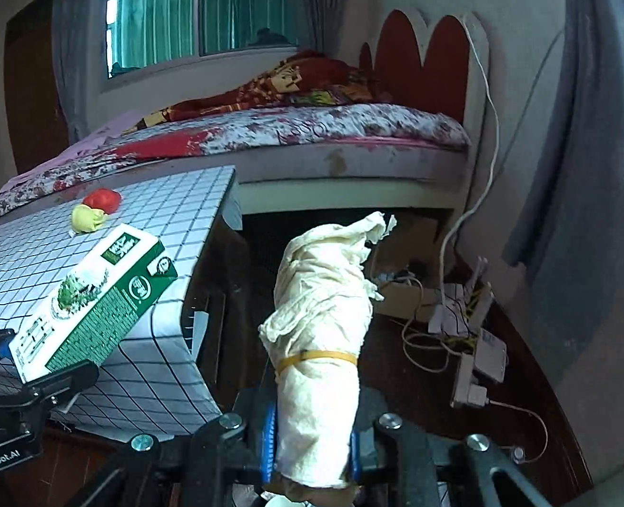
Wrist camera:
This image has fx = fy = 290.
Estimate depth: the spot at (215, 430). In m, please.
Approximately 0.067 m.
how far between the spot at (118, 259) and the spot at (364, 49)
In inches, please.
Approximately 81.8 in.
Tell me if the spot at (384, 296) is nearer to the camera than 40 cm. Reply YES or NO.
NO.
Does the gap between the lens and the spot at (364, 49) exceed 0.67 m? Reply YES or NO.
YES.
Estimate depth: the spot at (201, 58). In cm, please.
Approximately 172.1 cm.
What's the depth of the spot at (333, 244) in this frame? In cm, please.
Approximately 11.8 cm.
